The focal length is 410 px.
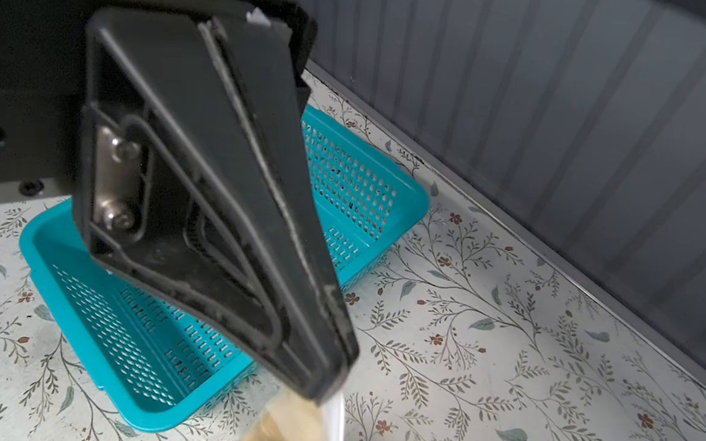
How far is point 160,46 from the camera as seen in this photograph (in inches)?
3.34

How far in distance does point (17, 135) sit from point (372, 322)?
410 mm

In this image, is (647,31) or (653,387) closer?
(647,31)

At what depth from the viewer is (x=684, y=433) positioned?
1.368 feet

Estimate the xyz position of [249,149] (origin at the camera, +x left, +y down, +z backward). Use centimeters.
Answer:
(2.2, -1.4, -8.8)

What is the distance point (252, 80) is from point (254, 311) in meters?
0.05

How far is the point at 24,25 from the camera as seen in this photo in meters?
0.08

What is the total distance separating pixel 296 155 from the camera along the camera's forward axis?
0.10m

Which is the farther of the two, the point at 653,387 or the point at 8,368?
the point at 653,387

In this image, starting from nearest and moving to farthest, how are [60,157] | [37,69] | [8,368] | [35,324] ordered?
[37,69]
[60,157]
[8,368]
[35,324]

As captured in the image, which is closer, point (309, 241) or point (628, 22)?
point (309, 241)

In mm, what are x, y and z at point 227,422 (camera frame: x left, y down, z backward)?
(125, 188, -388)

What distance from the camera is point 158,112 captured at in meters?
0.08

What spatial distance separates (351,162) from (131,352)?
312 millimetres

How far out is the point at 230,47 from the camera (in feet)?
0.32

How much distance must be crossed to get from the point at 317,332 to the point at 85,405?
0.43 m

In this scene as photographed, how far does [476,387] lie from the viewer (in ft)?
1.41

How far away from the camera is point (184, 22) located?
9.2 centimetres

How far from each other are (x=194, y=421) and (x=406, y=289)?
0.891ft

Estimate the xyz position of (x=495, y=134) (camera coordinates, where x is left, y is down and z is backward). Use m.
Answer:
(-0.194, -0.109, -0.590)

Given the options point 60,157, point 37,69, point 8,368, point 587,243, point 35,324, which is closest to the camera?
point 37,69

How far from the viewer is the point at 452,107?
0.63 meters

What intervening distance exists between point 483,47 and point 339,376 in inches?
21.57
